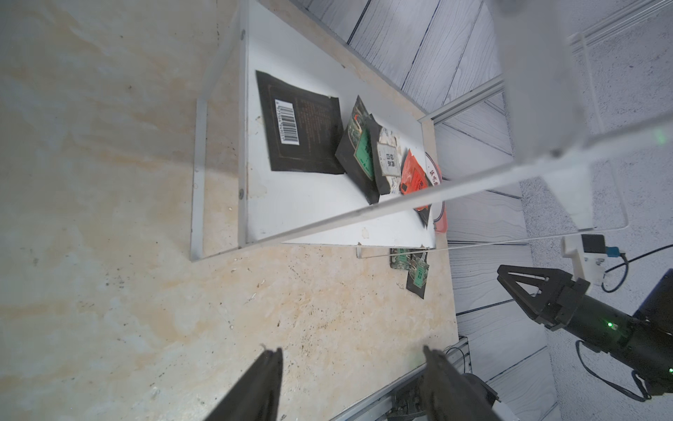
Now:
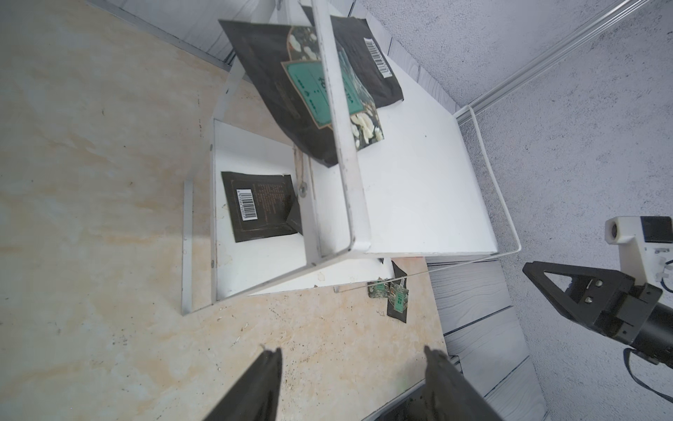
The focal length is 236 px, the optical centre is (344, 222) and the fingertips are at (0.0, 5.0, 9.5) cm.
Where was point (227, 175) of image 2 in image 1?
[264, 77]
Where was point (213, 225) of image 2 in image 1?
[244, 142]
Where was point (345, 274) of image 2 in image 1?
[387, 233]
